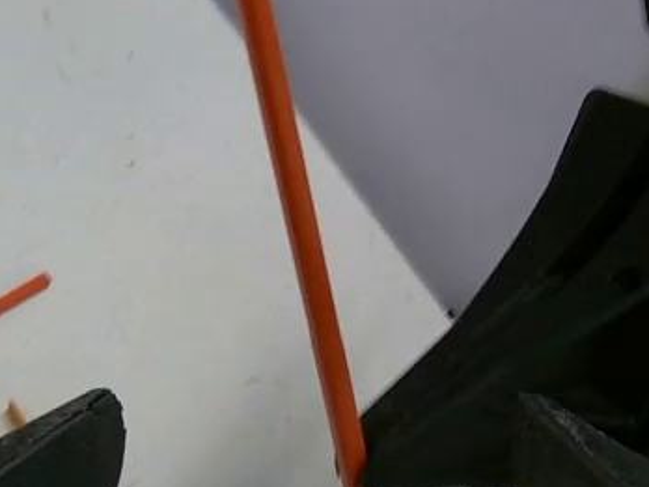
The forward distance from the fingertips along the approach axis to the orange stick near [32, 286] is 7.2 inches.
To center on the orange stick near [32, 286], the arm must translate left.
